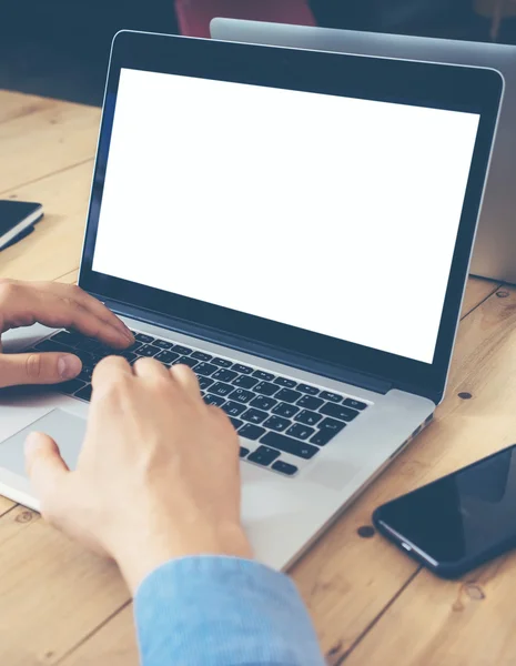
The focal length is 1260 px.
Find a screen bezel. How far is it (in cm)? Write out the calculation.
Position in the image: (322, 81)
Edge pixels: (109, 71), (465, 271)
Apparent size = sqrt((465 - 109)**2 + (271 - 71)**2) = 408 px
Actual size ~ 30.4 cm
Distance from the camera = focal length * actual size / apparent size = 1260 * 30.4 / 408 = 93.9 cm
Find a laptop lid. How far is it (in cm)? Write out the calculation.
Position in the image: (292, 201)
Edge pixels: (99, 154), (472, 241)
Apparent size = sqrt((472 - 99)**2 + (241 - 154)**2) = 383 px
Actual size ~ 29.0 cm
Distance from the camera = focal length * actual size / apparent size = 1260 * 29.0 / 383 = 95.4 cm
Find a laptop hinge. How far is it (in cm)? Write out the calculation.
Position in the image: (250, 347)
Edge pixels: (92, 294), (390, 387)
Apparent size = sqrt((390 - 92)**2 + (387 - 294)**2) = 312 px
Actual size ~ 23.9 cm
Distance from the camera = focal length * actual size / apparent size = 1260 * 23.9 / 312 = 96.5 cm
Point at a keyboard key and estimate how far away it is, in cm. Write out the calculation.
Position in the image: (290, 445)
Edge pixels: (262, 437), (315, 453)
Apparent size = sqrt((315 - 262)**2 + (453 - 437)**2) = 55 px
Actual size ~ 3.8 cm
Distance from the camera = focal length * actual size / apparent size = 1260 * 3.8 / 55 = 87.1 cm
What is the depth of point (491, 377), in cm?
96.4
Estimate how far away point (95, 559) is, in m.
0.795
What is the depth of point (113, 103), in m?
1.048
